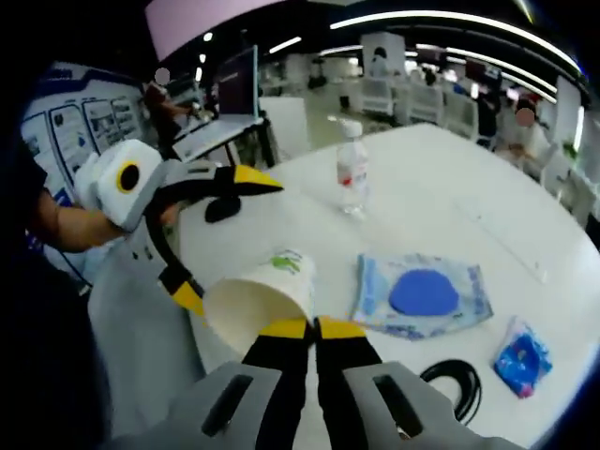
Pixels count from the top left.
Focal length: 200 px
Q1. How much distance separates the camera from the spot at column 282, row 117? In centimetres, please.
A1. 170.2 centimetres

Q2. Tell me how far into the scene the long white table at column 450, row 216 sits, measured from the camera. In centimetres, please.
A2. 34.6 centimetres

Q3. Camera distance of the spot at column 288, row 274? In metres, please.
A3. 0.119 metres

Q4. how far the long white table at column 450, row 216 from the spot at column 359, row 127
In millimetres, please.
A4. 267 millimetres

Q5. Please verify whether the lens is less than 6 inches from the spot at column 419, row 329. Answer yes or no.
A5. no

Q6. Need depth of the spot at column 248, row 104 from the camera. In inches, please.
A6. 19.1 inches

